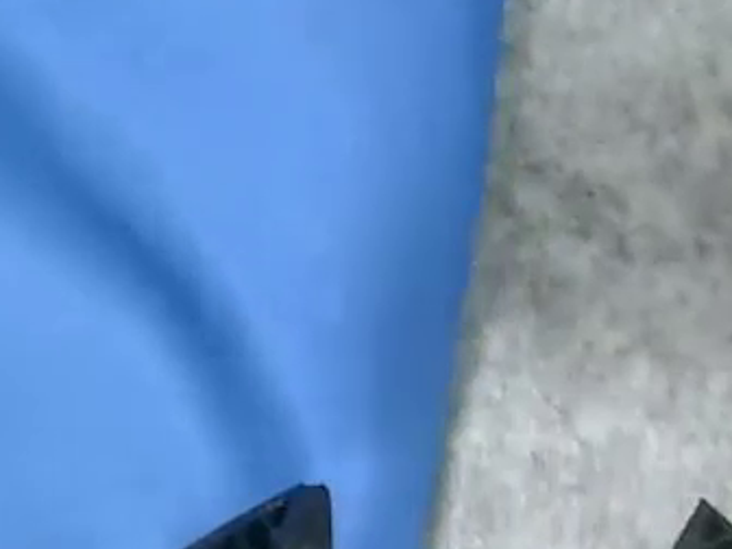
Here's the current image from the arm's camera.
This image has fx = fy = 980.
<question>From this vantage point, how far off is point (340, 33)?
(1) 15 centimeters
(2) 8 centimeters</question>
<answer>1</answer>
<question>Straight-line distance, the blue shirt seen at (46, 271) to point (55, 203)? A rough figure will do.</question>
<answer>1 centimeter</answer>
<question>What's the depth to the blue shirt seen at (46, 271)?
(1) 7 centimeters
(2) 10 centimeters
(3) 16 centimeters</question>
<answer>3</answer>
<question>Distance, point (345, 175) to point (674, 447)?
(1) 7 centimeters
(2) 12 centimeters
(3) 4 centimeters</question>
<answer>1</answer>
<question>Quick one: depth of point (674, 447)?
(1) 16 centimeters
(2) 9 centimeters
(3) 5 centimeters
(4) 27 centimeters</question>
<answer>1</answer>
